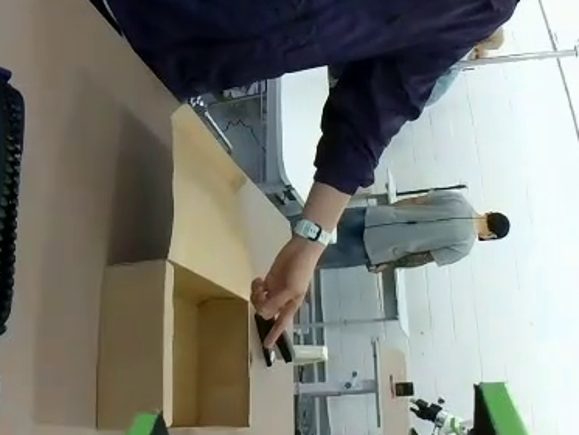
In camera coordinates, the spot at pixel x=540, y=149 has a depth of 166.0 in.
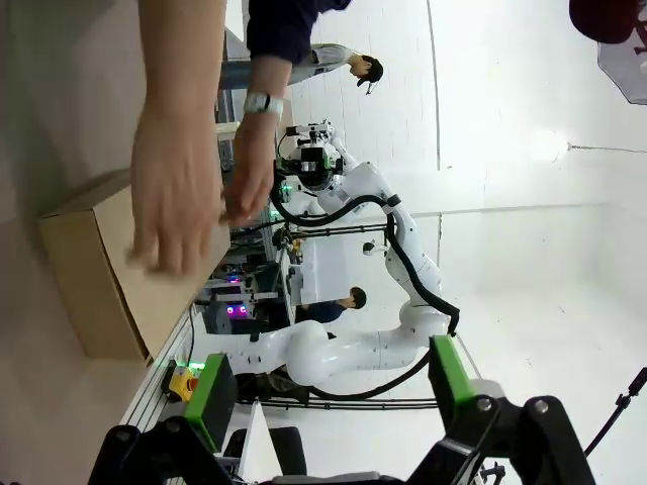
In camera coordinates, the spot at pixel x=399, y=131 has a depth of 151.1 in.
